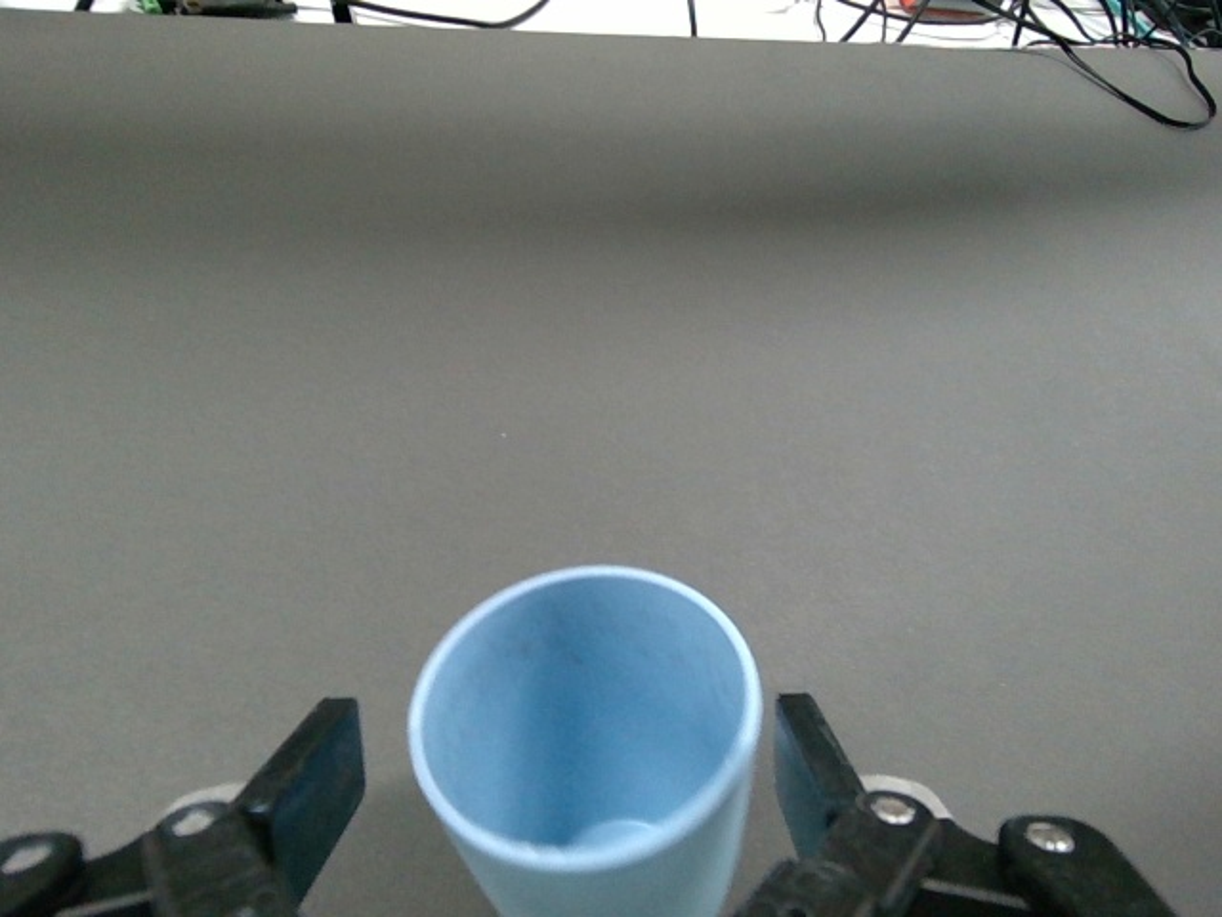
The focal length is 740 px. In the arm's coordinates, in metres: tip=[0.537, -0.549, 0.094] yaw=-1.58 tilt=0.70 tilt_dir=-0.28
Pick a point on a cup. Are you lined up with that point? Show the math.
Cup: pixel (583, 715)
Where the gripper would land if lowered vertically: (542, 789)
Error right in the picture: about 0.009 m
Error up in the picture: about 0.017 m
Picture right, in the arm's axes = (cos(yaw), sin(yaw)) = (cos(-1.58), sin(-1.58)) = (-0.009, -1.000)
Picture up, in the arm's axes = (-sin(yaw), cos(yaw)) = (1.000, -0.009)
Move = error right * picture right + error up * picture up = 0.009 * (-0.009, -1.000) + 0.017 * (1.000, -0.009) = (0.017, -0.009) m
Goal = tip + move = (0.537, -0.549) + (0.017, -0.009) = (0.554, -0.558) m
Length of the move = sqrt(0.017^2 + (-0.009)^2) = 0.019 m
Lined up (within 0.02 m)? 0.019 < 0.02, so yes
